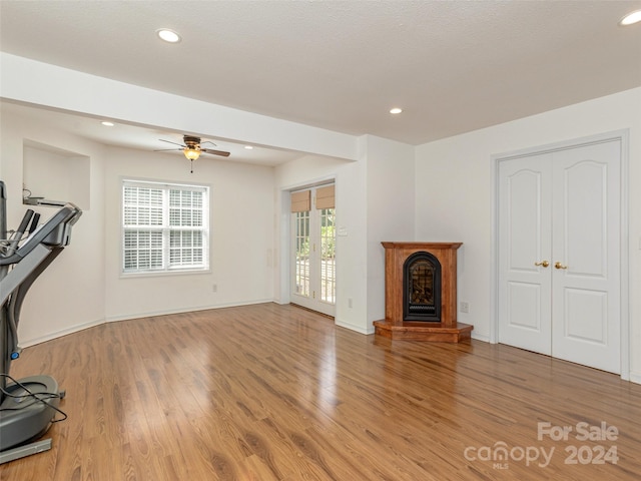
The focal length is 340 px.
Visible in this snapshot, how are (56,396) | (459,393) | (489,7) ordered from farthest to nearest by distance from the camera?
(459,393)
(56,396)
(489,7)

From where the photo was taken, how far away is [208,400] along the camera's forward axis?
2.73m

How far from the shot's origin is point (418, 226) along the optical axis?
16.8 ft

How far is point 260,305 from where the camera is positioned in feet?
21.2

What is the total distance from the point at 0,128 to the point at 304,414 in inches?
166

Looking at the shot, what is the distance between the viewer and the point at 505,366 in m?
3.45

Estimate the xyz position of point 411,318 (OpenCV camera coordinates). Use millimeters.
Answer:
(1193, 1022, 4531)

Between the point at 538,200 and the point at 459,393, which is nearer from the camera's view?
the point at 459,393

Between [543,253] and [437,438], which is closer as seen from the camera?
[437,438]

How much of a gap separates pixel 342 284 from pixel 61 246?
3.49 m

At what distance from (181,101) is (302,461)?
3197mm

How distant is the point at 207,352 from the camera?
3.84 m

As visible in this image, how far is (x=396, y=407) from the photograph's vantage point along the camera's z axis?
8.59 ft

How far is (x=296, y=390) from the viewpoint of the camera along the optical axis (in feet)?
9.54

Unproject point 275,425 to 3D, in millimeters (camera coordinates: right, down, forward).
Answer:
(-308, 1276, 2377)

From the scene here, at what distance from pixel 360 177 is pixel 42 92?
3399 millimetres

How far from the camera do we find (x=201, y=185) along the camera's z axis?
19.6ft

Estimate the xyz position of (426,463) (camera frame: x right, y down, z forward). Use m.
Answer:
(0.61, 1.29, 1.99)

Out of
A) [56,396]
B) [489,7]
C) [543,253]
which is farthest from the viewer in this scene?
[543,253]

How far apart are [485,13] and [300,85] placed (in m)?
1.54

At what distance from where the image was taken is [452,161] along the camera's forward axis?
4.66 m

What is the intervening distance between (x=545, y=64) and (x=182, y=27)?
2665 millimetres

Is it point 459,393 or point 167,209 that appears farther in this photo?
point 167,209
